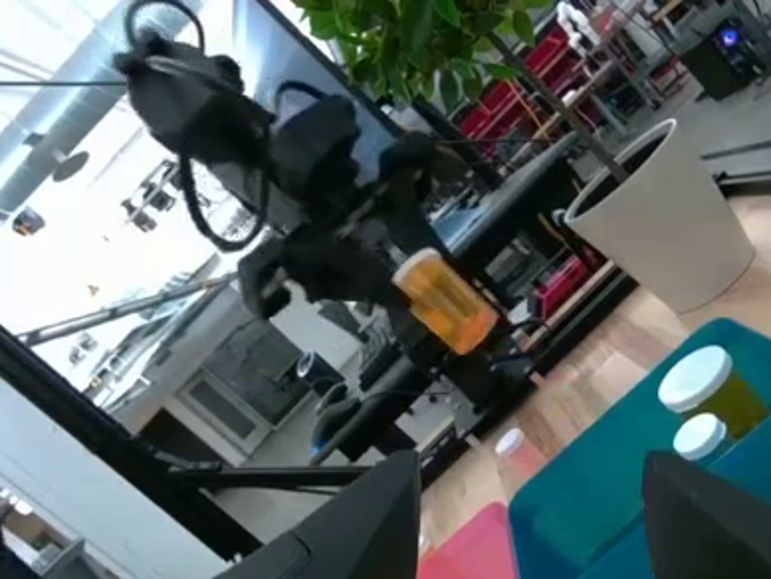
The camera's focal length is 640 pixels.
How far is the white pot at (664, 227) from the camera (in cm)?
56.3
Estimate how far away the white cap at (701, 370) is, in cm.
36.1
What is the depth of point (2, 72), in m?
3.525
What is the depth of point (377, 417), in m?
1.205
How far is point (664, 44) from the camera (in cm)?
437.2
